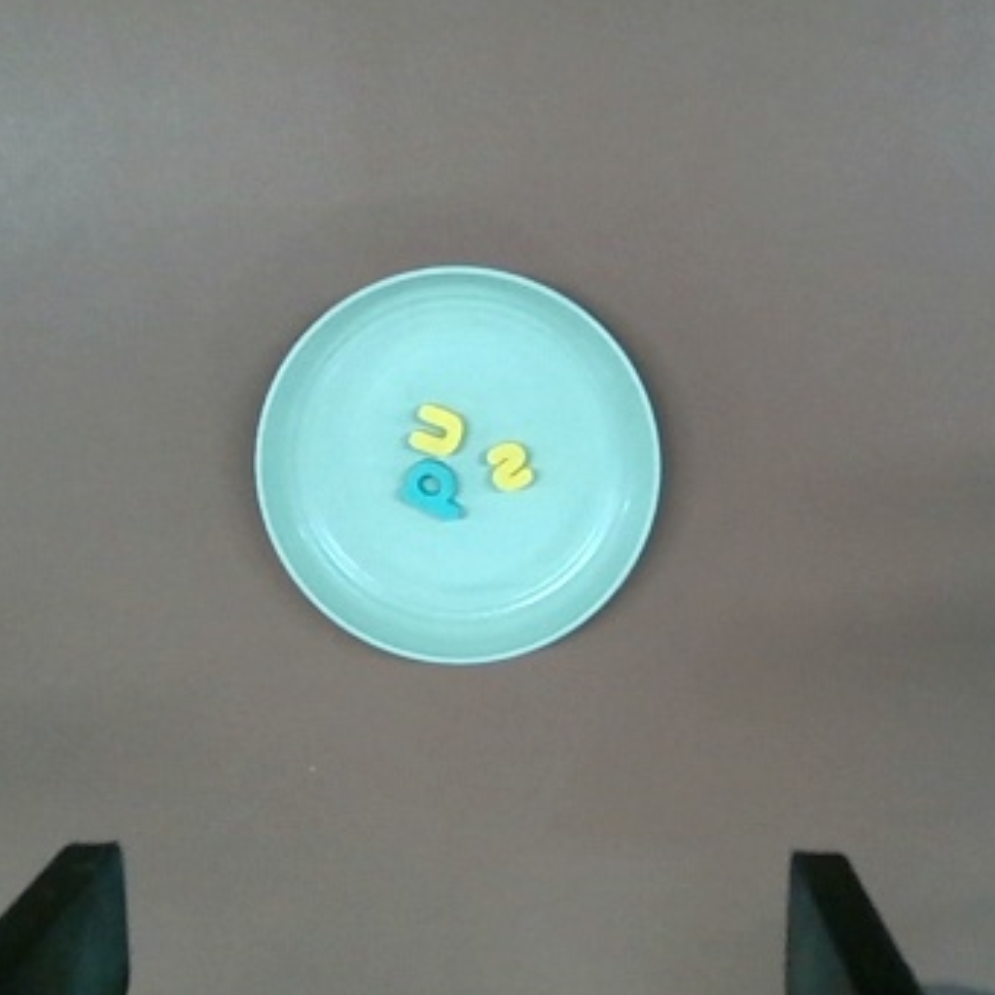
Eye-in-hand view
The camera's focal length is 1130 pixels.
the green plate near (334, 552) width (real) (millimeters)	200
distance from camera to the green plate near (334, 552) (millimeters)	577
